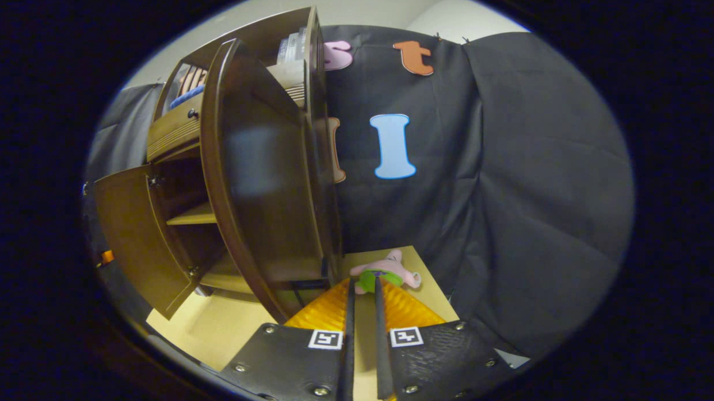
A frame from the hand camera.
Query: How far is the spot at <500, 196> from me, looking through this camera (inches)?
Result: Close to 24.6 inches.
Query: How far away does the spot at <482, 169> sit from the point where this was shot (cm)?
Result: The depth is 73.4 centimetres.
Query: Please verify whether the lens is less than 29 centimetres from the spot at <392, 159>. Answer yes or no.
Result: no
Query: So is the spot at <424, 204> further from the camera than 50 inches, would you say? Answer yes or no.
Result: no
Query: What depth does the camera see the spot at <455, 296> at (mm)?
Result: Looks like 915 millimetres.
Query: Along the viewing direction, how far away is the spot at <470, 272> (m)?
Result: 0.834 metres, roughly.
